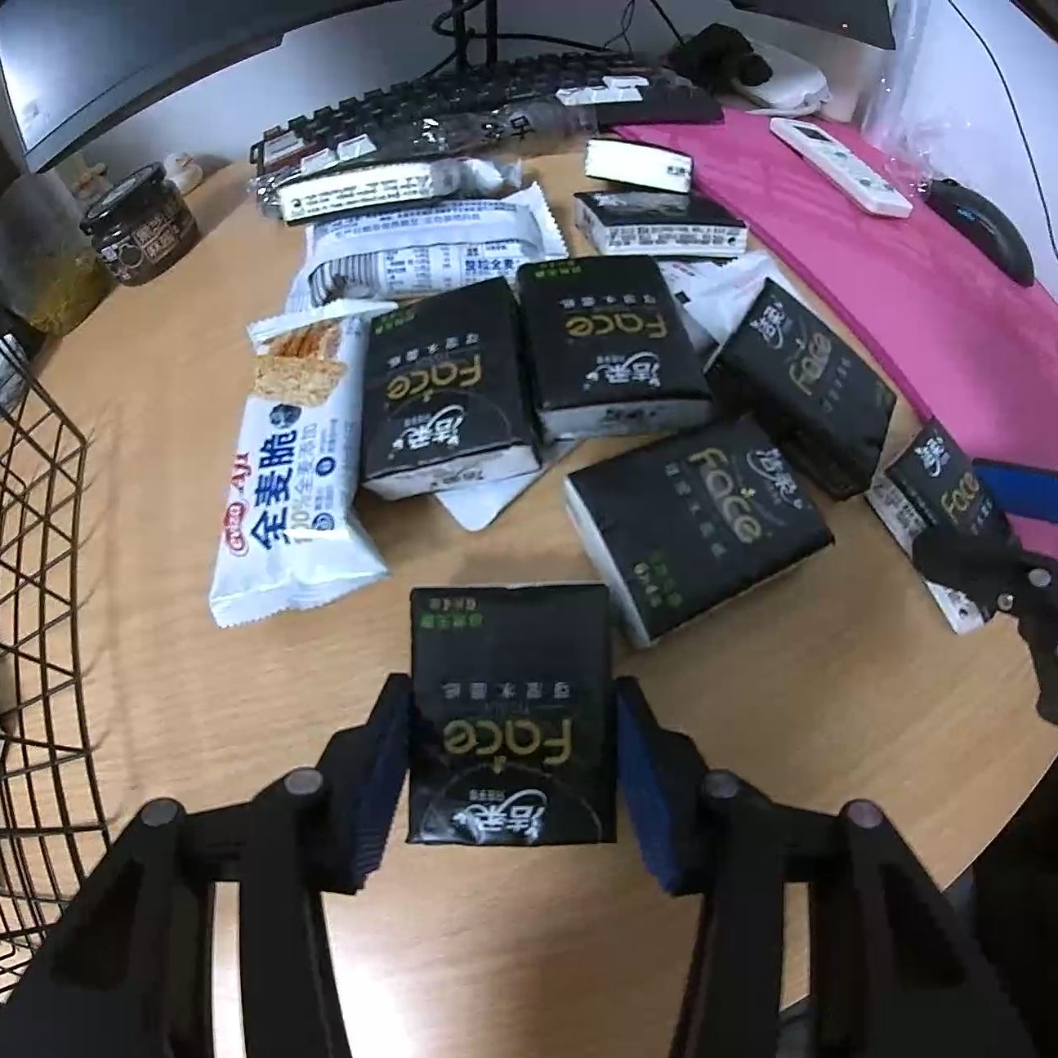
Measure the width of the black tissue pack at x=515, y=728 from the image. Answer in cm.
About 4.5 cm.

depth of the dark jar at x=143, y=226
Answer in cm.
18.7 cm or so.

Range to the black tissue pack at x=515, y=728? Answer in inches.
About 4.2 in from the camera.

